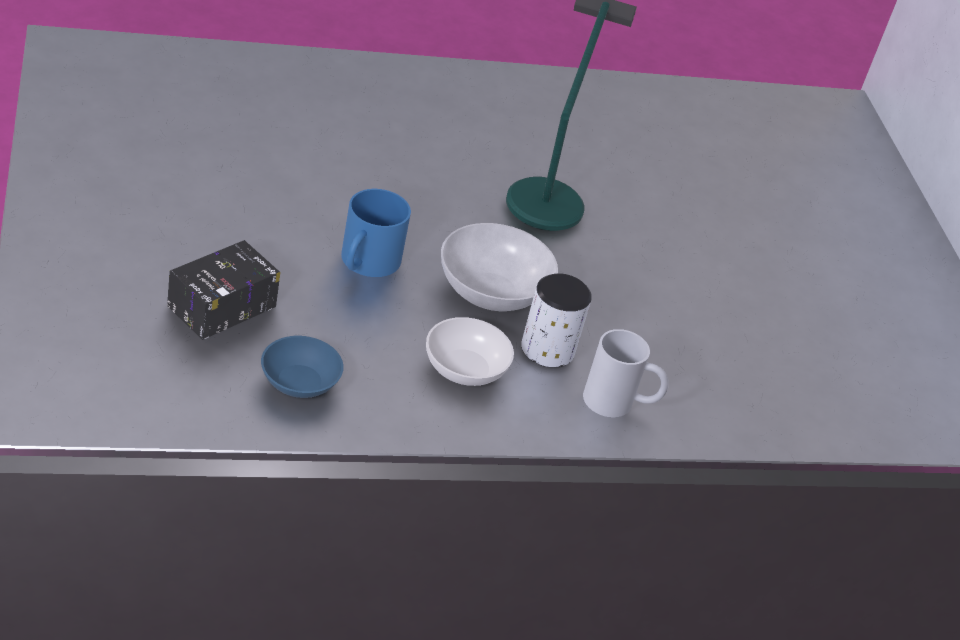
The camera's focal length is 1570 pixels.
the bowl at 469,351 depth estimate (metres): 2.09
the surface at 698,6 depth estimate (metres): 4.27
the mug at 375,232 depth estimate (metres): 2.12
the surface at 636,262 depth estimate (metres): 2.31
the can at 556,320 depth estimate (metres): 2.04
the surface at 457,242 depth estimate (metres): 2.20
